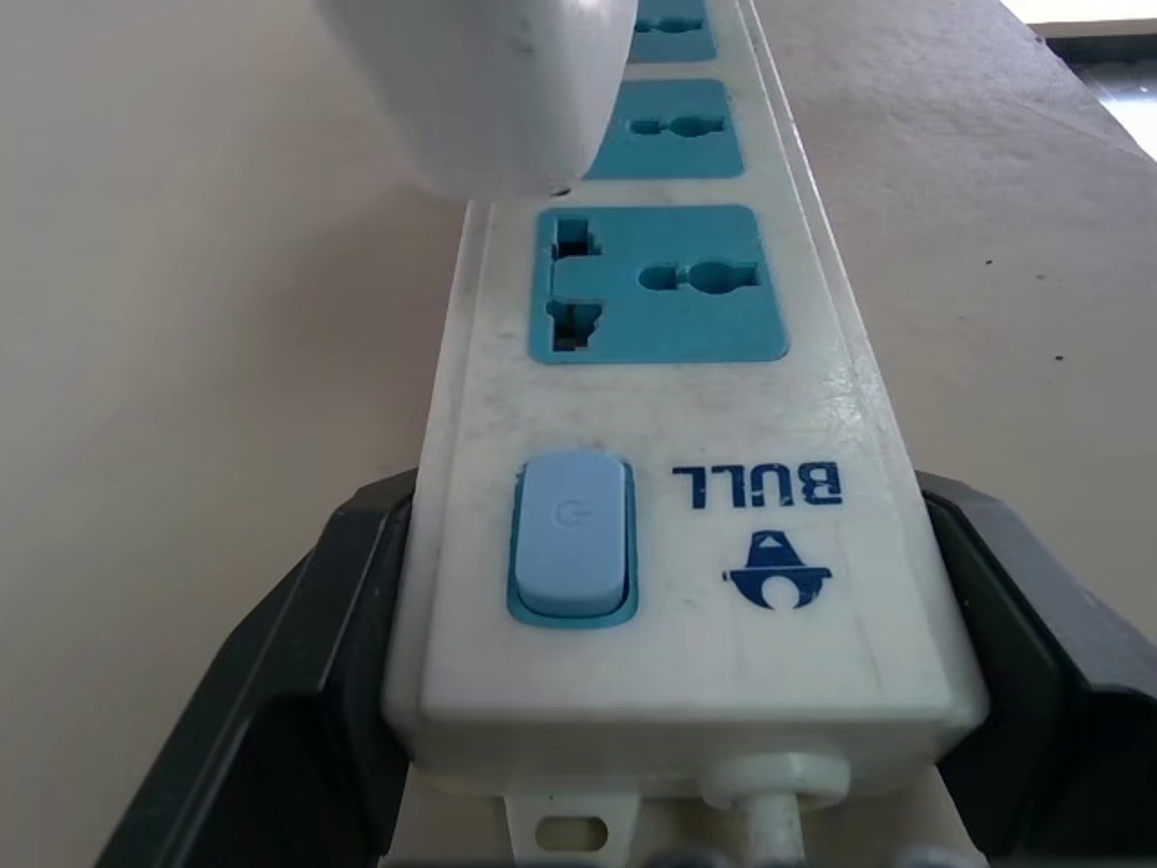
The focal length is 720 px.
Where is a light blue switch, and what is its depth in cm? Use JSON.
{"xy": [573, 536], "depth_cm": 7.0}
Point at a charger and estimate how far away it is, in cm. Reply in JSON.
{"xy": [485, 87], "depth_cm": 7.0}
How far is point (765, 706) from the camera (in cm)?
6.3
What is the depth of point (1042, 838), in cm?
6.4
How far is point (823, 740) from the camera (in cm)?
6.6
